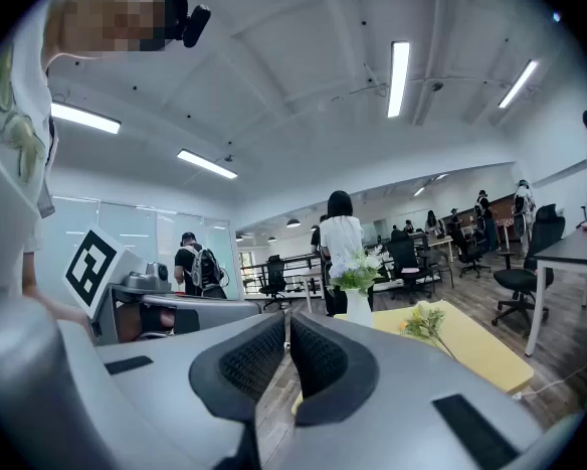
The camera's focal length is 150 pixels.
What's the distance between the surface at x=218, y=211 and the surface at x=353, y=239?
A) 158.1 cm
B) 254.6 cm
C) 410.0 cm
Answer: C)
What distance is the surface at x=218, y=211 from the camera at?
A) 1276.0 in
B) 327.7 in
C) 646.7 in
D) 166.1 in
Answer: D)
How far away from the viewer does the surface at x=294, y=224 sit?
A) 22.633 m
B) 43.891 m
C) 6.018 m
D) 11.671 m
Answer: C)
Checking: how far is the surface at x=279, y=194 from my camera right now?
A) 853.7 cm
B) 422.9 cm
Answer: B)
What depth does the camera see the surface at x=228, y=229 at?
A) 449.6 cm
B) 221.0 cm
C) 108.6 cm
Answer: A)
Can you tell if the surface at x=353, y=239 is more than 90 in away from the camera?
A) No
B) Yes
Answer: A)
